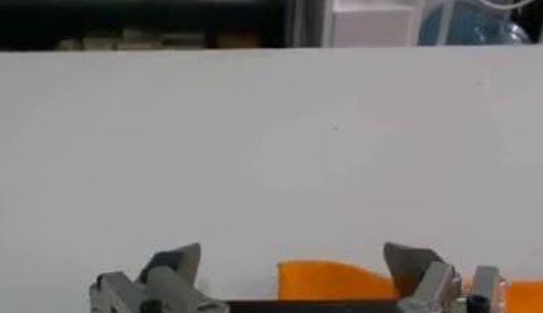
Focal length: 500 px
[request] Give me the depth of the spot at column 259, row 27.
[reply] 165.5 centimeters
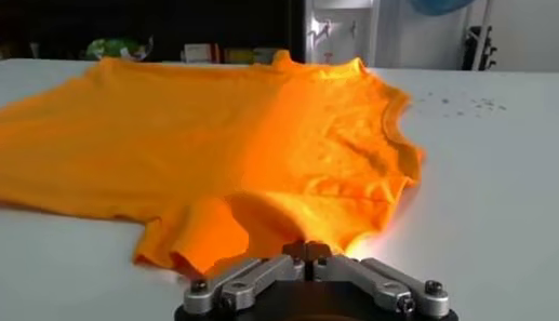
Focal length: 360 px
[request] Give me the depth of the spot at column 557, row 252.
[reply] 23.5 centimeters
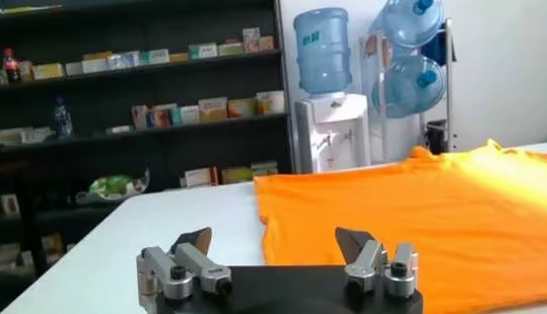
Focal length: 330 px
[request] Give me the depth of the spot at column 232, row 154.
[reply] 194.2 centimeters
